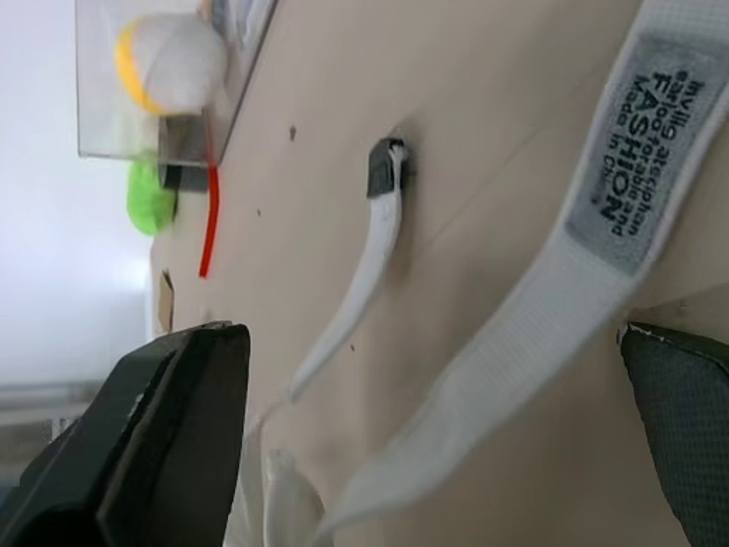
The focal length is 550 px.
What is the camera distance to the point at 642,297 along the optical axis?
0.09m

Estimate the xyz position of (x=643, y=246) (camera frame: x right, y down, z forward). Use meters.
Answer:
(0.047, -0.005, 0.091)

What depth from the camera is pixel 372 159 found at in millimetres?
170

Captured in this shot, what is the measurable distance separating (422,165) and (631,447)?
0.10 meters

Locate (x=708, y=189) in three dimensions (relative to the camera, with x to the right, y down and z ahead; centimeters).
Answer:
(5.3, -1.3, 8.3)

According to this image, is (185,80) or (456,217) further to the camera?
(185,80)

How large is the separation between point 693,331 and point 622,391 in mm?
16

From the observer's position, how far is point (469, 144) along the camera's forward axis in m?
0.14

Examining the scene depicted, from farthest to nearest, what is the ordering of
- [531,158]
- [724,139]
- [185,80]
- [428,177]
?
[185,80] > [428,177] > [531,158] > [724,139]

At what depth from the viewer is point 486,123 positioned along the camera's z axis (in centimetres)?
13.5

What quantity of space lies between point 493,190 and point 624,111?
4.1 centimetres

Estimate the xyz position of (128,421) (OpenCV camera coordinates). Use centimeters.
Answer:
(-2.6, 1.6, 6.1)

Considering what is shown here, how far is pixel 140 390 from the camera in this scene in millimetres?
66

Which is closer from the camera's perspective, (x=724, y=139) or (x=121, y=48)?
(x=724, y=139)

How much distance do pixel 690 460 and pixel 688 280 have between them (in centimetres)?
2.8

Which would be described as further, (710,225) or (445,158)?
(445,158)

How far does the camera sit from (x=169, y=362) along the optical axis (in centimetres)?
7.2

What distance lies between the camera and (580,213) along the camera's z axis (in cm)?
10.1

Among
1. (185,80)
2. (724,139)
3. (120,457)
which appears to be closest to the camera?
(120,457)

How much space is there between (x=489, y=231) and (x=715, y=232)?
5.5 centimetres

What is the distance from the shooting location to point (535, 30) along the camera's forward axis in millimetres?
118

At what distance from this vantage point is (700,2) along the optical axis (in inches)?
3.26

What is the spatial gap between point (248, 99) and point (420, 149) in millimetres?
217
